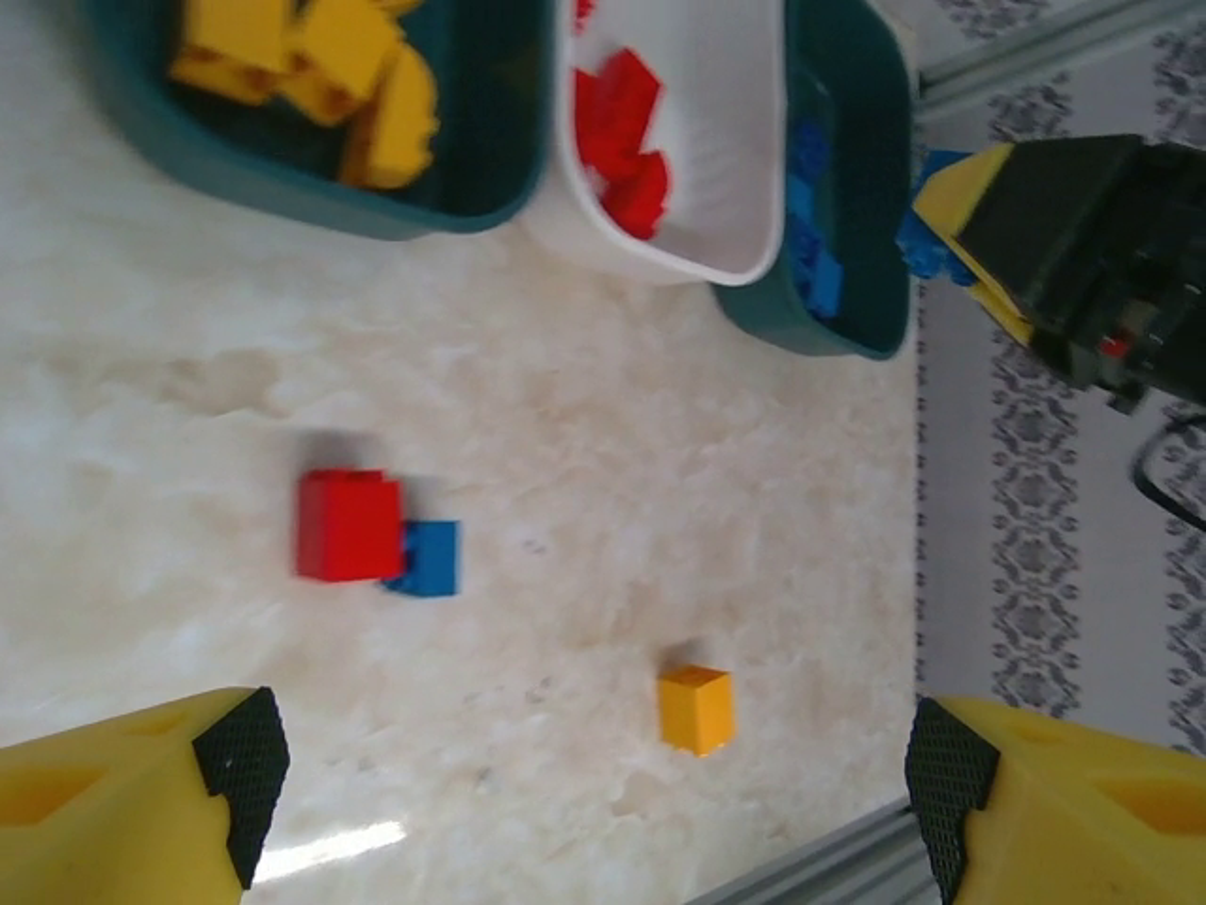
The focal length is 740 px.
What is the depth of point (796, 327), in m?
0.450
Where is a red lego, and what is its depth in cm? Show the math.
Position in the image: (349, 510)
Edges: (350, 470), (350, 579)
Size in the image = 579 - 470 = 109 px
Actual size ≈ 4.2 cm
Distance from the camera = focal length * actual size / size in the image = 740 * 4.2 / 109 = 28.5 cm
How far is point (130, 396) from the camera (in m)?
0.260
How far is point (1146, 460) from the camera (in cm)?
61.4
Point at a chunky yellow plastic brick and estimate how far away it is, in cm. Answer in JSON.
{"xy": [232, 55], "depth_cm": 25.4}
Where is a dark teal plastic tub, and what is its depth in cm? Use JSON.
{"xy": [500, 117], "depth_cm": 32.1}
